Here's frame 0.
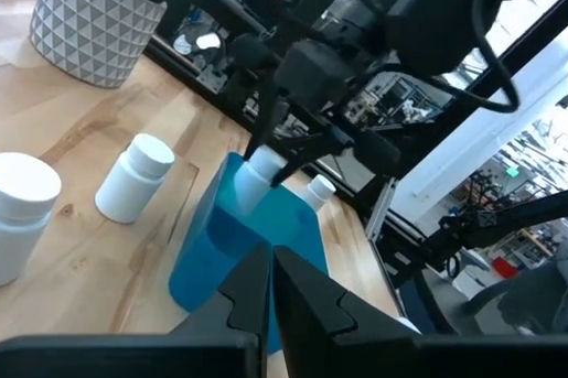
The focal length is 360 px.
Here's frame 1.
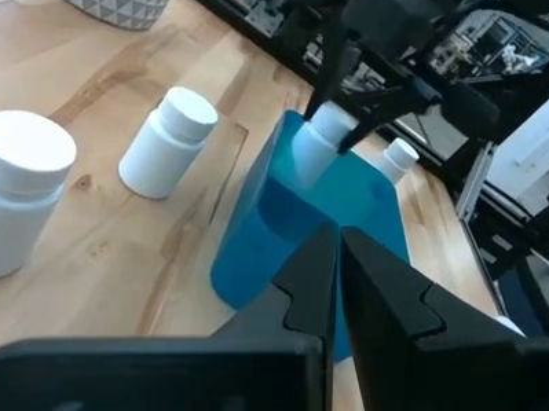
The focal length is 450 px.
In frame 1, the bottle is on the left.
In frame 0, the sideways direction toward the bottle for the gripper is left.
